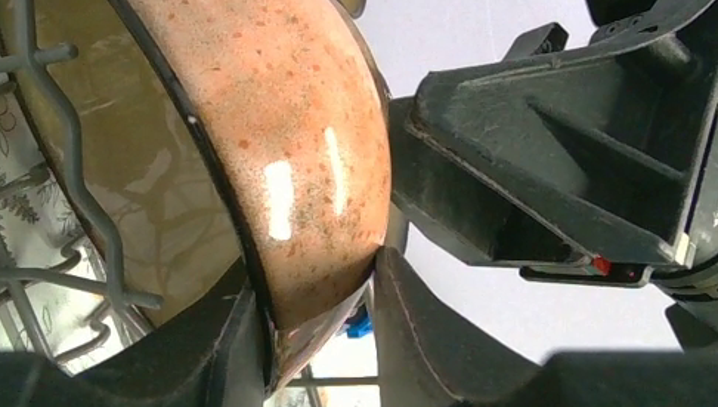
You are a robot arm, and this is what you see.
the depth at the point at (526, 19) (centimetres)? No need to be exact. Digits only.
56
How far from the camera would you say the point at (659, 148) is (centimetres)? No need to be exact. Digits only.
19
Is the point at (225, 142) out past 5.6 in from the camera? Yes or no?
No
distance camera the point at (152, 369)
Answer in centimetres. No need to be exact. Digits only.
8
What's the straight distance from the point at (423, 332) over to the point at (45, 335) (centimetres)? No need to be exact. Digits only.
16
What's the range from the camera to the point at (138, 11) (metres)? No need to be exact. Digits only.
0.10
